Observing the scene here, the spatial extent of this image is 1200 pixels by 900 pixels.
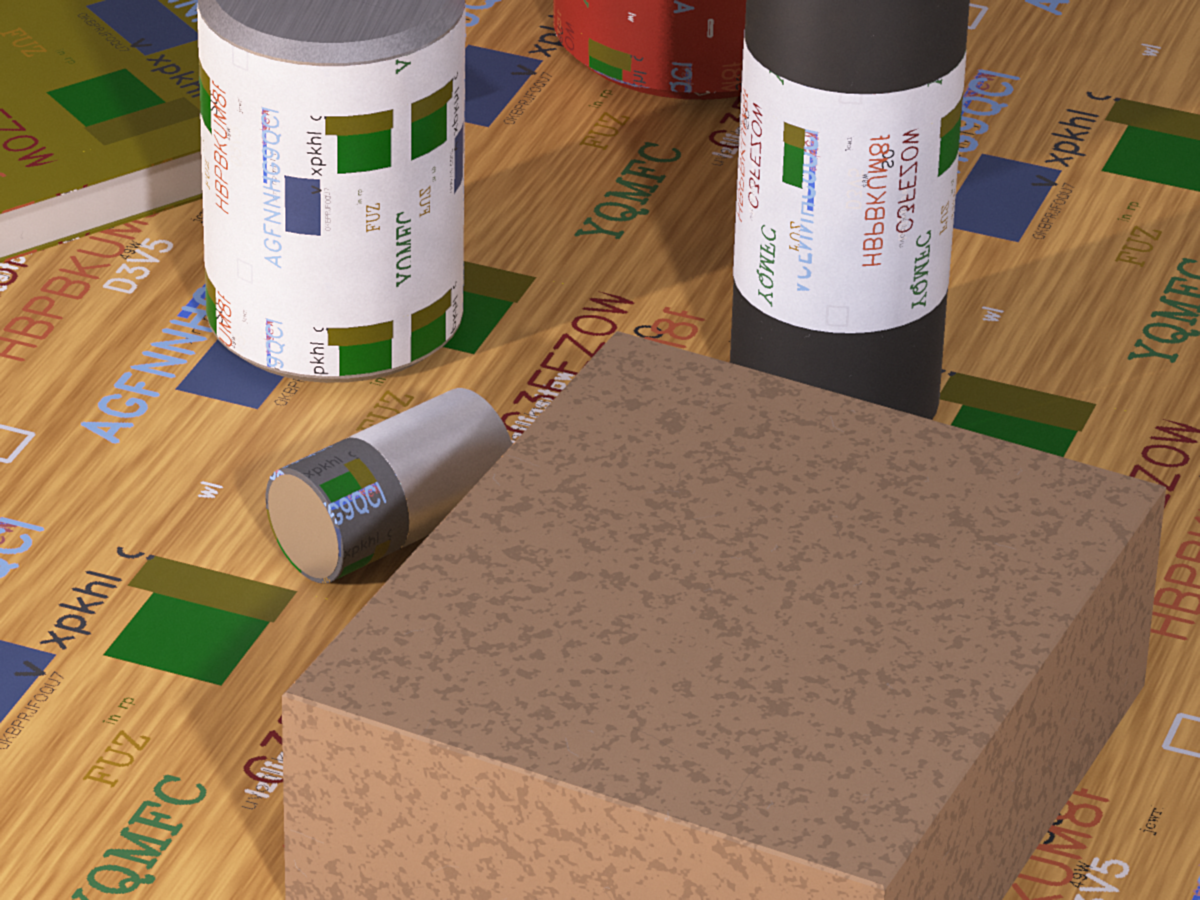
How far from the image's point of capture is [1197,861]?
1169 mm

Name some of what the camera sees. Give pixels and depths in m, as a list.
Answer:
- can (333, 181): 1.296 m
- battery (383, 484): 1.247 m

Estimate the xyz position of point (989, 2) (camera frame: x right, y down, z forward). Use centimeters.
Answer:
(12.7, -14.5, 153.3)

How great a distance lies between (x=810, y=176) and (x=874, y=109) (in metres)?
0.027

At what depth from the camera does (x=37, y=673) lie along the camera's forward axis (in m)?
1.222

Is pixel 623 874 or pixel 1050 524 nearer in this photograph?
pixel 623 874

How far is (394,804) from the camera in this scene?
3.653ft

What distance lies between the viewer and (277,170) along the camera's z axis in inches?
51.07

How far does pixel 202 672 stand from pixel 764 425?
15.9 centimetres

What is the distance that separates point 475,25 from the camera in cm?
151.3

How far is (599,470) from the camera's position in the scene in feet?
3.909

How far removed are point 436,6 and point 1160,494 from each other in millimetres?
252

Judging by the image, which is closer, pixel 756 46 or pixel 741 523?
pixel 741 523

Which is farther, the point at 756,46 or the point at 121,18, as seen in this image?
the point at 121,18

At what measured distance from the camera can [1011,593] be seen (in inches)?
45.34

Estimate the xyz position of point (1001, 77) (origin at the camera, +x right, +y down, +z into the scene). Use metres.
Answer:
(0.127, -0.118, 1.493)

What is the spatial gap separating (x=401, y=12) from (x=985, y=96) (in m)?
0.259

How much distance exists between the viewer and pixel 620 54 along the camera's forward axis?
4.817 feet
